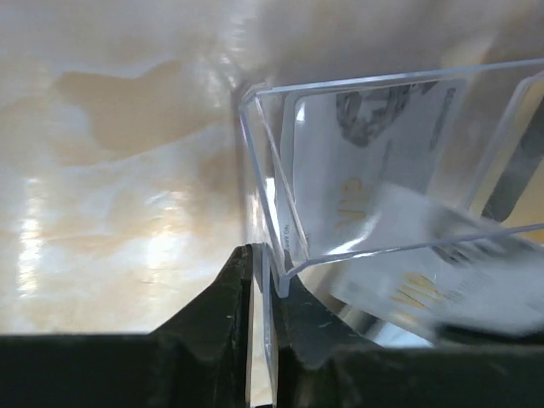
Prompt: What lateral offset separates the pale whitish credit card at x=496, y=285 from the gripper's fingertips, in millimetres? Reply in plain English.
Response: The arm's lateral step to align the jaws with the pale whitish credit card at x=496, y=285 is 73 millimetres right.

